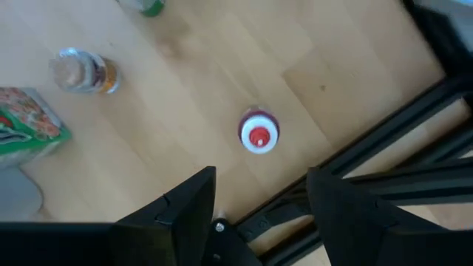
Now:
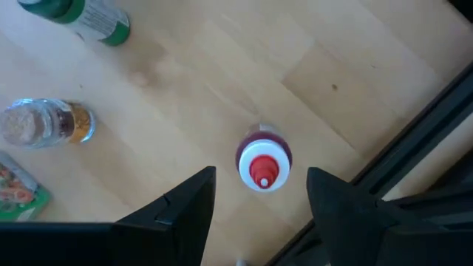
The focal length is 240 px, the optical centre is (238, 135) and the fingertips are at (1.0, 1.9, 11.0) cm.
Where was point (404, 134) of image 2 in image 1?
[366, 135]
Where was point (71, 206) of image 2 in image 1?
[86, 147]
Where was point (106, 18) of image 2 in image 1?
out of view
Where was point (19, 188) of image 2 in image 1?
[48, 123]
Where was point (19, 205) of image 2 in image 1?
[49, 136]
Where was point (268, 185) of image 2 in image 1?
[262, 146]
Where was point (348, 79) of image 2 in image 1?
[334, 83]
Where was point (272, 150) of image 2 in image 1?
[267, 124]
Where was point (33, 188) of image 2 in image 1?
[58, 125]
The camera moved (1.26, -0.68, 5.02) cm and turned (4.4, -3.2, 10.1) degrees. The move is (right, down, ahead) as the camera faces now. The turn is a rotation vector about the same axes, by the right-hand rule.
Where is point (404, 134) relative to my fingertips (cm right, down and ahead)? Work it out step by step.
Same point in image 1: (366, 135)
Lens distortion: small
With the camera's turn undone = (366, 135) rotated by (-4.4, 3.2, -10.1) degrees = (383, 129)
Parallax in x = 383 − 404 = -21 px
Pixels from centre = 383 − 238 = 145 px
Depth = (focal length × move right − pixels from centre × move ahead) / parallax = (240 × 1.26 − 145 × 5.02) / (-21) = (302.4 − 727.9) / (-21) = -425.5 / (-21) = 20.3 cm
Right of the camera ≈ 14.2 cm
Down from the camera ≈ -0.1 cm
Offset = (right, down, depth) − fingertips = (14.2, -0.1, 20.3) − (1.0, 1.9, 11.0) = (13.2, -2.0, 9.3) cm
If I closed now, would that point be between the fingertips? no
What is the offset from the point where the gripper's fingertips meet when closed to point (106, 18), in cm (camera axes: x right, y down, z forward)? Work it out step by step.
Same point in image 1: out of view, so can't triangulate
Depth ≈ 18.6 cm
Right of the camera ≈ -10.4 cm
Down from the camera ≈ -9.2 cm
Offset = (right, down, depth) − fingertips = (-10.4, -9.2, 18.6) − (1.0, 1.9, 11.0) = (-11.4, -11.1, 7.6) cm
If I closed now, would that point be between the fingertips? no
